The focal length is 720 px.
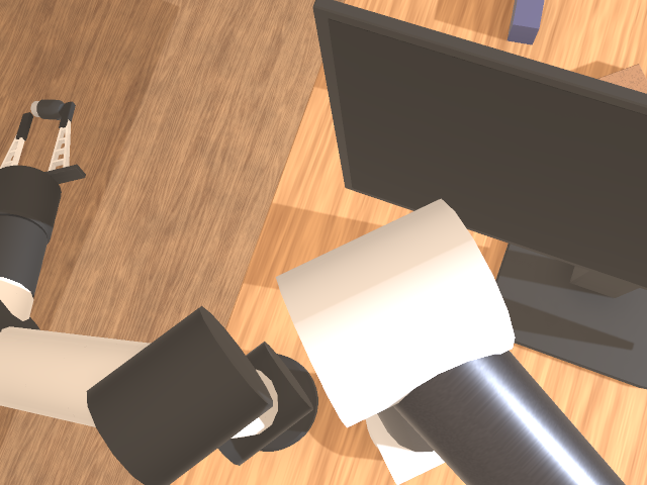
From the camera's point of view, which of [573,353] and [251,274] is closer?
[573,353]

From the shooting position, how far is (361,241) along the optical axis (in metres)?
0.357

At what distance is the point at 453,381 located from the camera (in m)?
0.346

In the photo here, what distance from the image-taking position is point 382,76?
47.8 cm

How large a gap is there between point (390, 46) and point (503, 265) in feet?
1.653

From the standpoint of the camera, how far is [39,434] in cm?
151.6

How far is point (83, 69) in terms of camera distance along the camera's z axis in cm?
168.4

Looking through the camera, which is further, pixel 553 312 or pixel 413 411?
pixel 553 312

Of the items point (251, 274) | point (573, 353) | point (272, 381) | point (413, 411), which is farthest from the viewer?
point (251, 274)

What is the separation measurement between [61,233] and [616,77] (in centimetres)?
119.2

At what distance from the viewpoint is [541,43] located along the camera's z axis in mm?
948

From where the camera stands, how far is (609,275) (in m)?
0.741

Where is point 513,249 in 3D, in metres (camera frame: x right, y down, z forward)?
(0.232, 0.008, 0.885)

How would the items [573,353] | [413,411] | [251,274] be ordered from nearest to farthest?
[413,411]
[573,353]
[251,274]

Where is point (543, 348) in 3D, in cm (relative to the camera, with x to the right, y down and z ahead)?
(26.1, 12.5, 85.8)

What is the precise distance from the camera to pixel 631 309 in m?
0.859

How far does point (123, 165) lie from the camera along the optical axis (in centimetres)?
162.7

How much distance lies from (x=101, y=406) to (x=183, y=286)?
1.101 metres

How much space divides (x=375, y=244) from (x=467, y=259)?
45 millimetres

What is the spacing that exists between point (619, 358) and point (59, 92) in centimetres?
135.6

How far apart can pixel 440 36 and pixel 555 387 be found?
57.0 cm

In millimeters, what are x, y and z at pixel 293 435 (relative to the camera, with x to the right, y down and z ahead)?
(-34, 223, 836)
